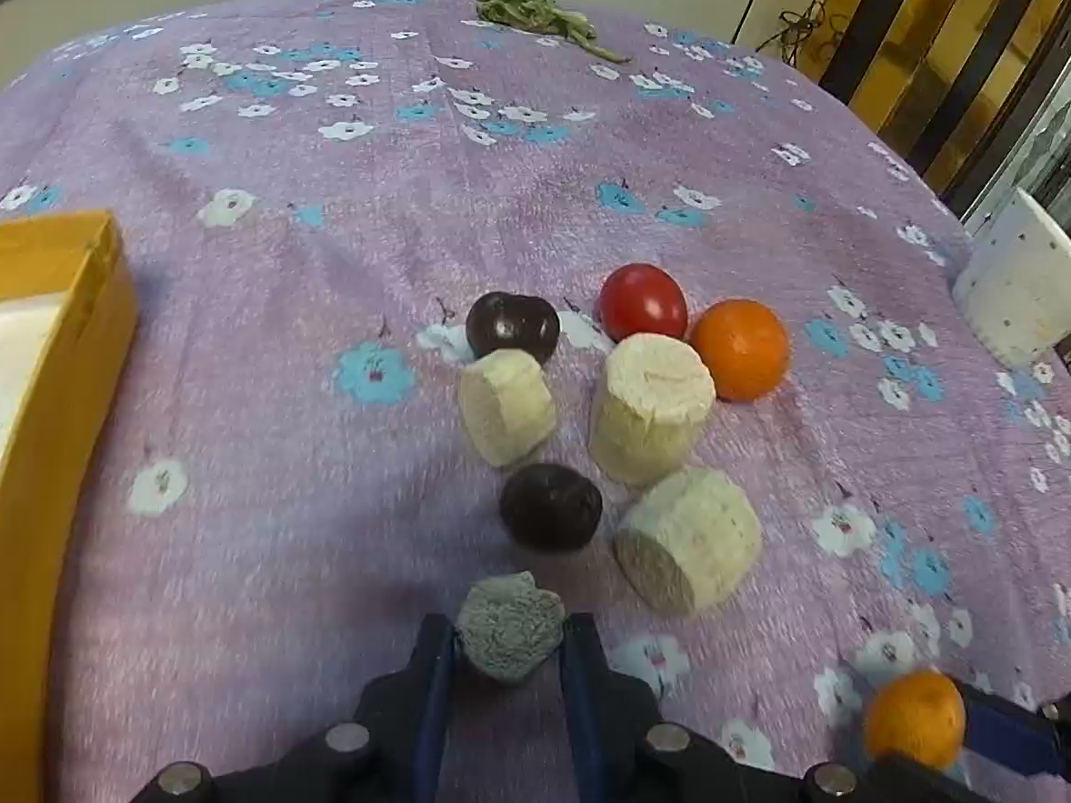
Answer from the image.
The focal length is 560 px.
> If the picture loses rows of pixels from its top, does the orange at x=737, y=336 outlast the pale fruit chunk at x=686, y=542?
no
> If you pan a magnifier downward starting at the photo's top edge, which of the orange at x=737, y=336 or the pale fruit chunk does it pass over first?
the orange
